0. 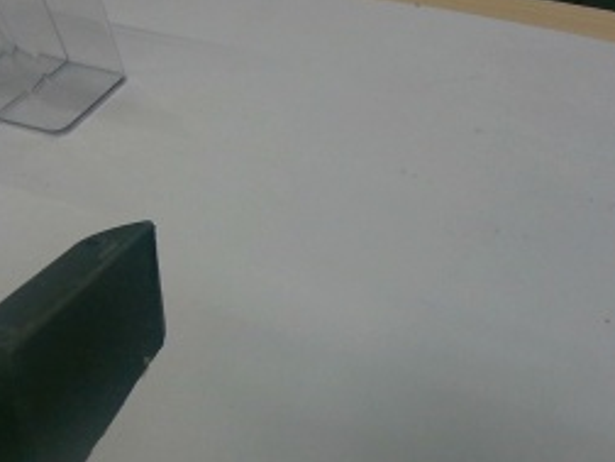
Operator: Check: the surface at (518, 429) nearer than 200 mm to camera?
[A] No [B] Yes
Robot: B
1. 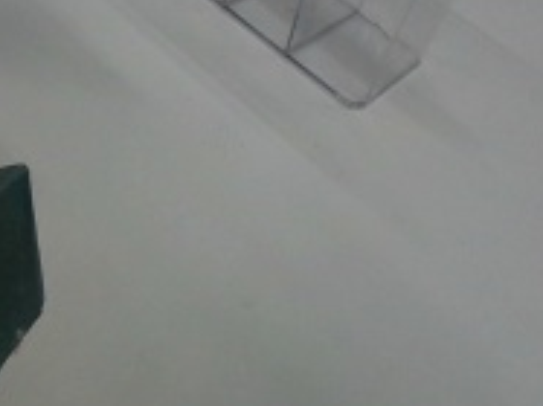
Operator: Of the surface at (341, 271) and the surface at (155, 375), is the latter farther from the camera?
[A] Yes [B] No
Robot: B
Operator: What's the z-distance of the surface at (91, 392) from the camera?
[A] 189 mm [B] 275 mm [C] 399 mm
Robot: A
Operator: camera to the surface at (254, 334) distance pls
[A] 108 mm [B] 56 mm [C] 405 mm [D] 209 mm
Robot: D
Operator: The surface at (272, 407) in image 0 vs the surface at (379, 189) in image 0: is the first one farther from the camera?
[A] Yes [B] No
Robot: B
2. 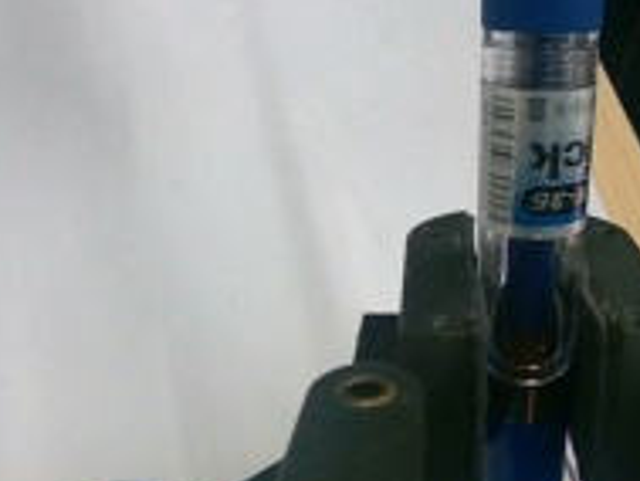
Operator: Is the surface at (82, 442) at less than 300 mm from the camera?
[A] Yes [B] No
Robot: A
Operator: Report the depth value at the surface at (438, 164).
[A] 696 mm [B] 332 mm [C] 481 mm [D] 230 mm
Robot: B
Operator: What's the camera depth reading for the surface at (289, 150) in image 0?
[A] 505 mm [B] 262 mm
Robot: B
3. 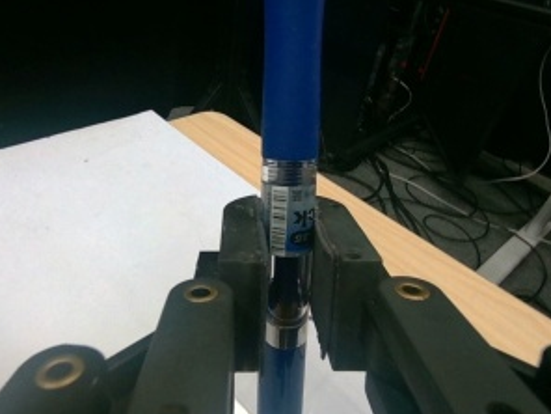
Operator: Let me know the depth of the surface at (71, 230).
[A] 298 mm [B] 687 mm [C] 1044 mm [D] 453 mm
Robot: A
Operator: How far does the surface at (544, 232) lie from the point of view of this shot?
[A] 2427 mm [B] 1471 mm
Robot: B
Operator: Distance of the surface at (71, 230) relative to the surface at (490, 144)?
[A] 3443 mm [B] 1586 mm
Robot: B
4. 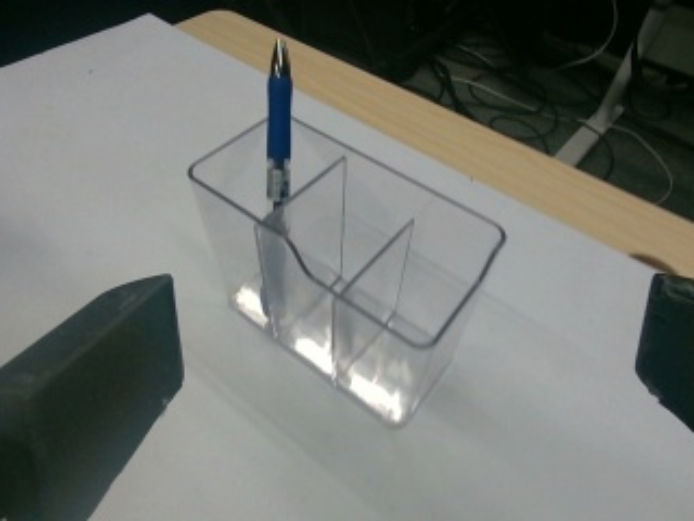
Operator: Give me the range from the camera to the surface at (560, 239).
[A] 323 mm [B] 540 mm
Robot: A
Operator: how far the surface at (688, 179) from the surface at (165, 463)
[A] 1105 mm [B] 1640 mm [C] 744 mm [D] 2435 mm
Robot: B
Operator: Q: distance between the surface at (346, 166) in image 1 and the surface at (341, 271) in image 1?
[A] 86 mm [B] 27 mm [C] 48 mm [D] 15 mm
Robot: C
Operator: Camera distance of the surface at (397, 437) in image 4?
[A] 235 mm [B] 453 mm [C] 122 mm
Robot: A
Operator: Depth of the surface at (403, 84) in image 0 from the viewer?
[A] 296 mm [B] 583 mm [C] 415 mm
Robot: A
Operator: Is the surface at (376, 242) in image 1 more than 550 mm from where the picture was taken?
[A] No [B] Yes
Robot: A
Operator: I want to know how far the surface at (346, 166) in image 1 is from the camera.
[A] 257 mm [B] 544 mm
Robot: A
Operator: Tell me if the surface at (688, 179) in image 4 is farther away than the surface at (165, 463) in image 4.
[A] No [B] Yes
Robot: B
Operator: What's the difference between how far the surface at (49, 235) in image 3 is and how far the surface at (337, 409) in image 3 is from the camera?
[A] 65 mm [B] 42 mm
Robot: A
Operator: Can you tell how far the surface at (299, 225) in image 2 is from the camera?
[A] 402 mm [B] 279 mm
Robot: B
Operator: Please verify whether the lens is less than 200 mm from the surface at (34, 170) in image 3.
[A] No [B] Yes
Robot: A
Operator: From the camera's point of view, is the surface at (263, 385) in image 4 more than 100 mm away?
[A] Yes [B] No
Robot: A
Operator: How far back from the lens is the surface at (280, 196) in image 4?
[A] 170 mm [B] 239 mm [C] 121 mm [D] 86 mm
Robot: B
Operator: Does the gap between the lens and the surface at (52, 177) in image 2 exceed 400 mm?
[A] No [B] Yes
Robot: A
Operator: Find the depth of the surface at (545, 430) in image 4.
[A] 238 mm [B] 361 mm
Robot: A
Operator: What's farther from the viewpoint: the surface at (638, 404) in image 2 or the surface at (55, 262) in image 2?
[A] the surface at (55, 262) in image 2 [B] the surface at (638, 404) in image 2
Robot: A
